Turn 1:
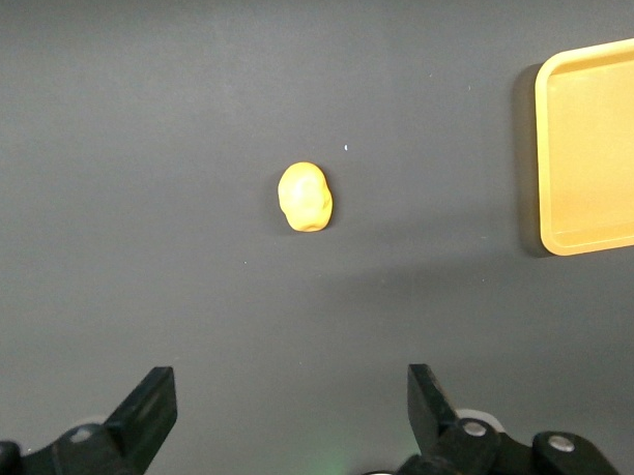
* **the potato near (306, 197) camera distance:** 511 millimeters
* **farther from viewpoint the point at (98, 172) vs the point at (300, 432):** the point at (300, 432)
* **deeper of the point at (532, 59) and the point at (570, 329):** the point at (570, 329)
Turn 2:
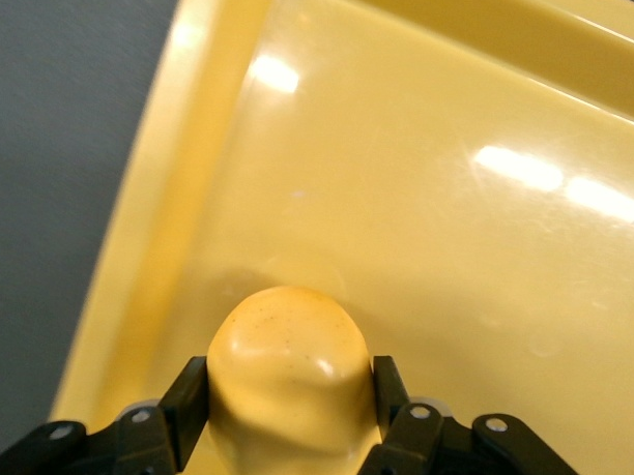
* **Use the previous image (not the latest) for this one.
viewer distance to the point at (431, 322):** 605 millimeters
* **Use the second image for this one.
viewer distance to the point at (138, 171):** 151 millimeters
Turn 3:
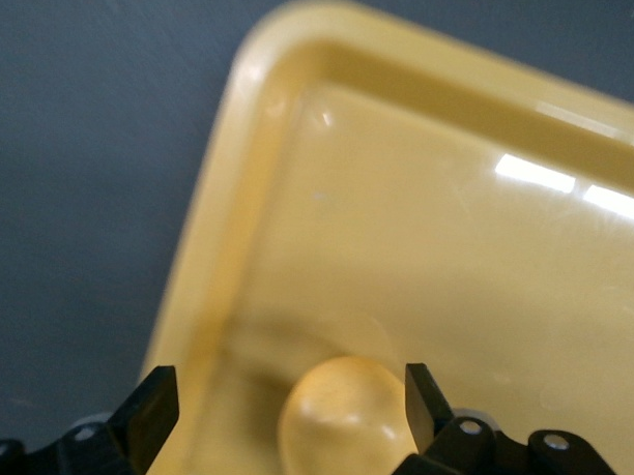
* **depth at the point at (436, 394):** 124 millimeters
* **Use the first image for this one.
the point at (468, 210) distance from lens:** 562 millimeters
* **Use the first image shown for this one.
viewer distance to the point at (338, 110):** 534 millimeters
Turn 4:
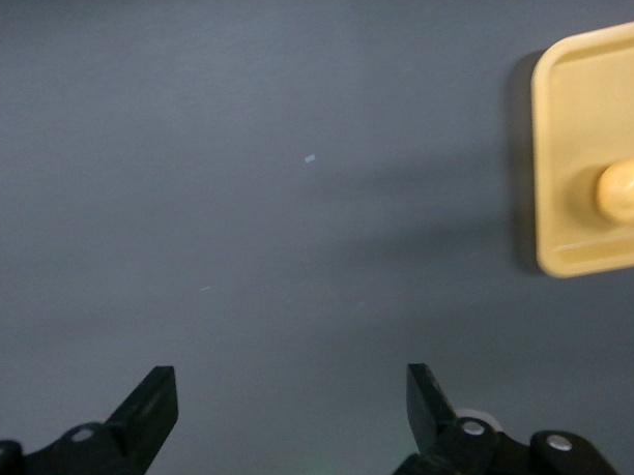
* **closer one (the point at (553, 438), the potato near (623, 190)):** the point at (553, 438)
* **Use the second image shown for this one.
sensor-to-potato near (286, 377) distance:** 130 millimeters
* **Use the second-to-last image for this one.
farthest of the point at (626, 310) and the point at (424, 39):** the point at (626, 310)
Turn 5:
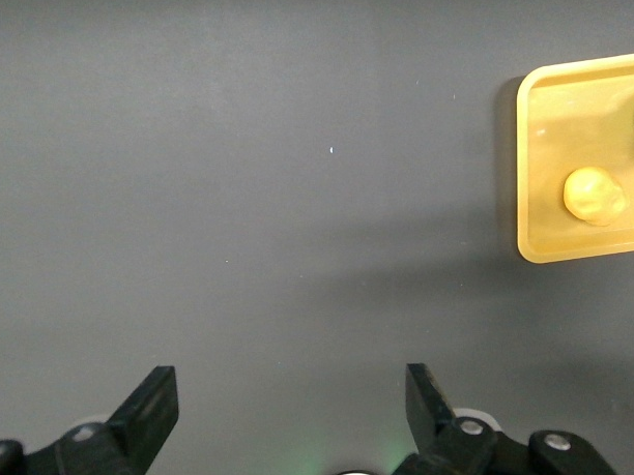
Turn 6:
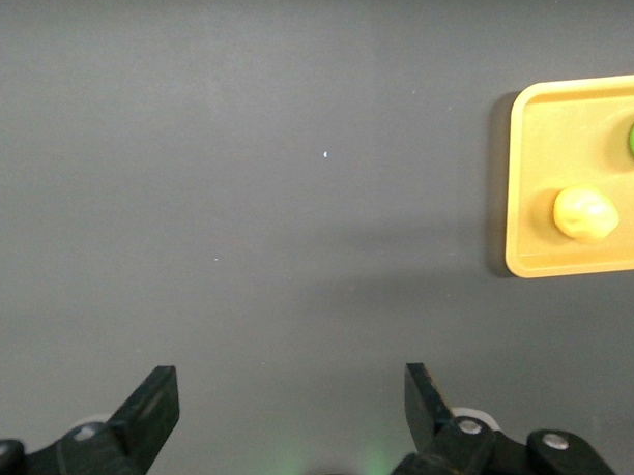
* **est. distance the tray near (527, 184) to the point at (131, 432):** 582 millimeters
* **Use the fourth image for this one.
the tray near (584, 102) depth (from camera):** 435 millimeters
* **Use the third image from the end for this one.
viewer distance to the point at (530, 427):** 578 millimeters
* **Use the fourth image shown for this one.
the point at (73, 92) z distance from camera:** 449 millimeters
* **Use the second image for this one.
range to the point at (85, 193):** 179 millimeters
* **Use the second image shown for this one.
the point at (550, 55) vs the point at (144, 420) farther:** the point at (550, 55)
